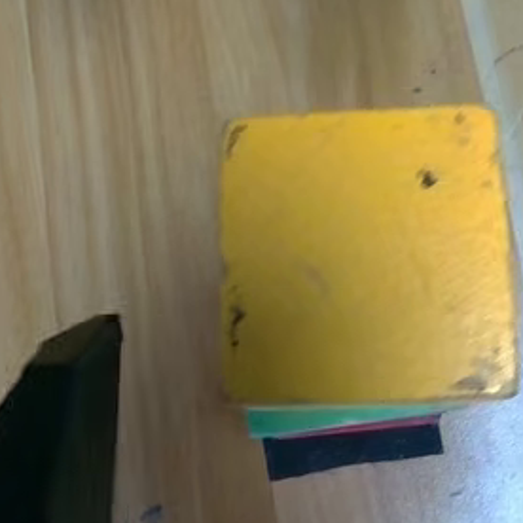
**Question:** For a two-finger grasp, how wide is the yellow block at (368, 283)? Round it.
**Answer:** I'd say 4 cm.

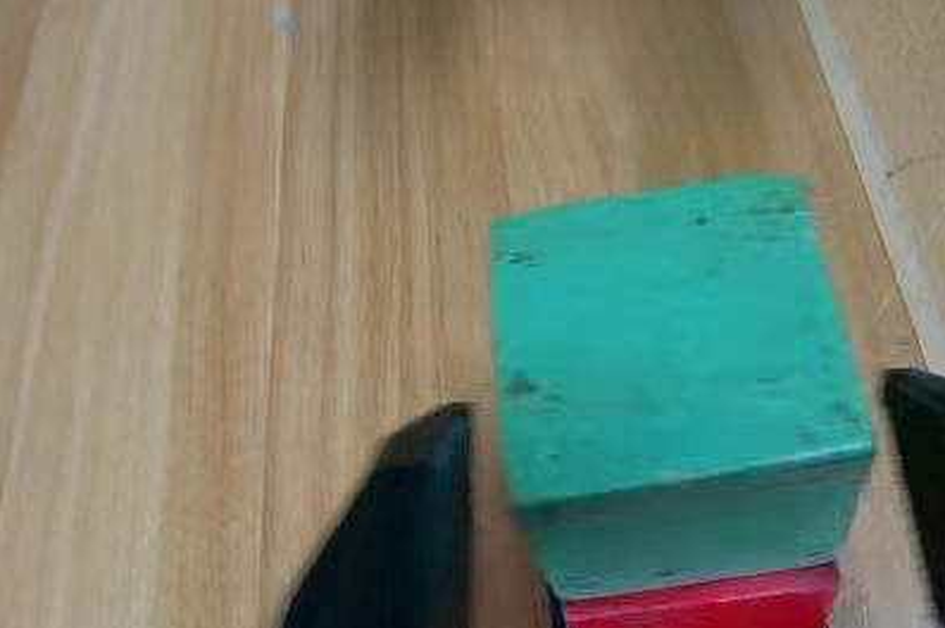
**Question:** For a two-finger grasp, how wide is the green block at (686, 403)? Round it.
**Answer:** I'd say 4 cm.

